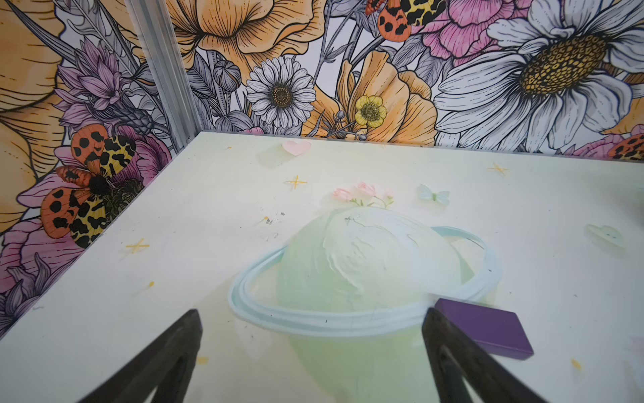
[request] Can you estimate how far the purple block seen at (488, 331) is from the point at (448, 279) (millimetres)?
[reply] 51 mm
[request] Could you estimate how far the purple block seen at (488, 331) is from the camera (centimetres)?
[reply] 17.7 cm
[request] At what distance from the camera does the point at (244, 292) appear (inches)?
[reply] 8.1 in
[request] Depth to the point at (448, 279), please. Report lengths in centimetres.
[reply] 22.2 cm
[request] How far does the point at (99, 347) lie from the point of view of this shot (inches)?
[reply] 6.8 in
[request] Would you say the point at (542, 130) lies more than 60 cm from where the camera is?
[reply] no
